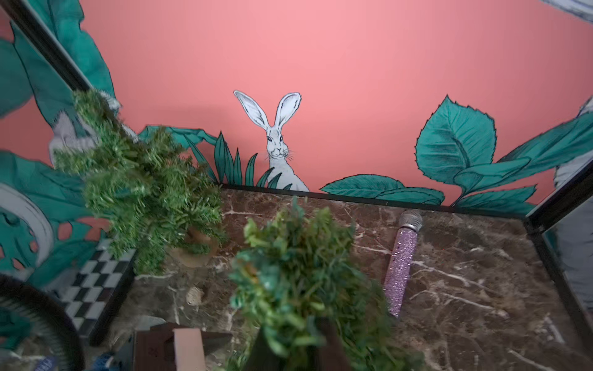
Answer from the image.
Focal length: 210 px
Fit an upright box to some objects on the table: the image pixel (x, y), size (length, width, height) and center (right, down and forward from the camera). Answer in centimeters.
1. pink glitter microphone: [410, 221], [21.8, 4.4, 4.7], [22.9, 15.1, 45.7] cm

